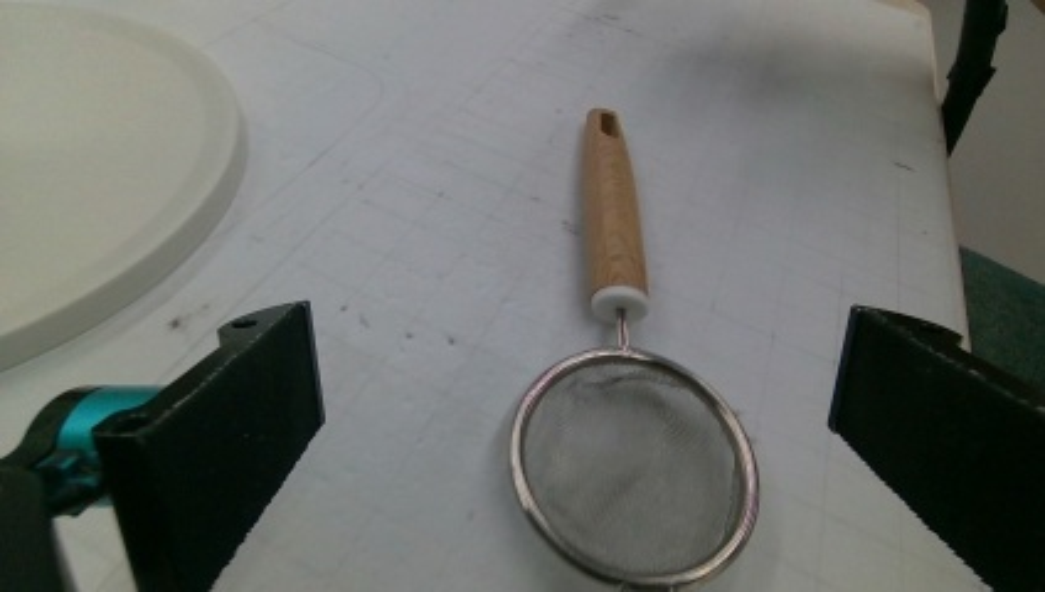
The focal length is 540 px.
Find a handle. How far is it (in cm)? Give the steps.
Location: (614, 252)
Edge pixels: (585, 217), (637, 212)
Span in the image = sqrt((637 - 585)^2 + (217 - 212)^2) = 52 px
Actual span ≈ 2.0 cm
Distance from the camera = focal length * actual span / span in the image = 540 * 2.0 / 52 = 20.8 cm
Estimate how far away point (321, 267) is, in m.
0.193
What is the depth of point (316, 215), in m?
0.209
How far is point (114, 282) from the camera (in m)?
0.168
